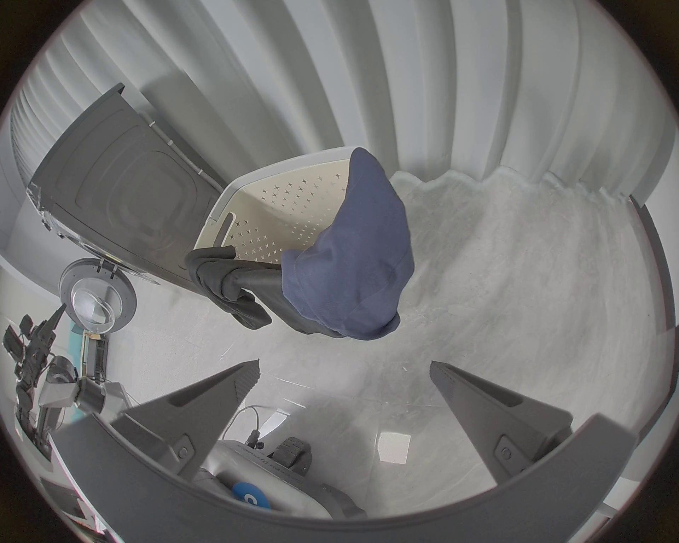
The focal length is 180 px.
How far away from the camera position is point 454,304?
0.462 metres

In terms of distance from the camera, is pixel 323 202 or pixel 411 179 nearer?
pixel 323 202

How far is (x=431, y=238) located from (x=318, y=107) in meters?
0.550

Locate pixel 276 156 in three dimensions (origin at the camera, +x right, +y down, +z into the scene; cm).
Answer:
(-24.8, -44.5, 62.1)

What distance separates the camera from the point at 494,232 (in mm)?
495

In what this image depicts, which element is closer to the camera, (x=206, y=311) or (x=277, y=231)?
(x=277, y=231)

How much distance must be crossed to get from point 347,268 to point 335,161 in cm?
25.2

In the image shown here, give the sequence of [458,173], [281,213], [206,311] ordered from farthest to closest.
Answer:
1. [206,311]
2. [458,173]
3. [281,213]

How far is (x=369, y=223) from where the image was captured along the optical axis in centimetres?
19.1

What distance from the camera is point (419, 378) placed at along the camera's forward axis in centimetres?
41.7

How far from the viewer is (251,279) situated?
0.287 m

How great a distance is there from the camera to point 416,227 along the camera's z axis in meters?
0.595

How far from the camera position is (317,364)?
1.688ft

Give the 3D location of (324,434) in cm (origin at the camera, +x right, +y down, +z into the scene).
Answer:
(-4.6, 47.2, 42.3)

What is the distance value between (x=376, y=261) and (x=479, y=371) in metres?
0.454

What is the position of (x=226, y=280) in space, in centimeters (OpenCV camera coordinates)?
(-19.9, 1.7, 29.1)

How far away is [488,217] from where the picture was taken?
0.521 meters

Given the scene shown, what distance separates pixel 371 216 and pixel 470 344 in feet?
1.490

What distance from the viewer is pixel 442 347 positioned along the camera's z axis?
429 millimetres

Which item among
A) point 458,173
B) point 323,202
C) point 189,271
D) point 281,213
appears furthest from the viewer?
point 458,173

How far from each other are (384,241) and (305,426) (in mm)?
579

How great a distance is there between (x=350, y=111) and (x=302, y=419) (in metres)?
0.934
